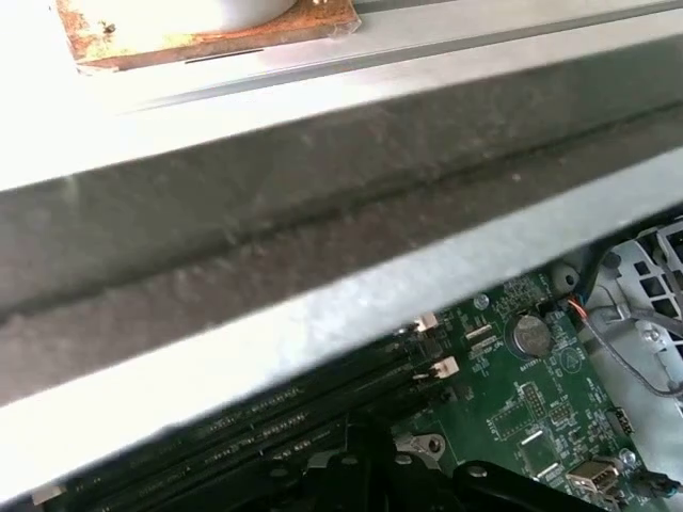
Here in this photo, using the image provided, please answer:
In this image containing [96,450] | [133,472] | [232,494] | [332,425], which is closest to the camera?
[96,450]

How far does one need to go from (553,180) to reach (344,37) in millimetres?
251

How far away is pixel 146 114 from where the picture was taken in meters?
0.212

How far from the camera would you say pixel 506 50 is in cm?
28.2

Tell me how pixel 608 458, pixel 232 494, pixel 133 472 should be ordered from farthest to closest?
pixel 608 458, pixel 133 472, pixel 232 494

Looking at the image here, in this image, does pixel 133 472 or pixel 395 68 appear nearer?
pixel 133 472

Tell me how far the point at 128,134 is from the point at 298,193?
211 millimetres

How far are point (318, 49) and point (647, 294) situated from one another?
0.781ft

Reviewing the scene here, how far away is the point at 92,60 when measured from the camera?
20.5 centimetres

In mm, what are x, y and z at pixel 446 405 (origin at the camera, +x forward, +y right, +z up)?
(186, 46, -64)

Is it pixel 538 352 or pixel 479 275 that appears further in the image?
pixel 538 352

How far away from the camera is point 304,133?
3.3 centimetres

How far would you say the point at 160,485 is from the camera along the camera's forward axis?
0.149m

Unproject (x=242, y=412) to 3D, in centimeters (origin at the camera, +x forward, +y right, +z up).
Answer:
(16.4, -3.9, -5.9)

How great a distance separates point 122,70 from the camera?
0.704 ft

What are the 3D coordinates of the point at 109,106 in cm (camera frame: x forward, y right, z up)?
(20.9, -11.6, 7.8)

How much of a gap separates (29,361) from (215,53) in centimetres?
24.2

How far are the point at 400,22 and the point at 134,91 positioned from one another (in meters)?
0.167

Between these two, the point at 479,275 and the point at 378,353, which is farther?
the point at 378,353

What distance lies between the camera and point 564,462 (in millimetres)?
192

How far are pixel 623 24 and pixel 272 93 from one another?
27.9cm

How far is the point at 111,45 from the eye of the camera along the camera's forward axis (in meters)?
0.210

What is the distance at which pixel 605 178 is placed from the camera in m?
0.042
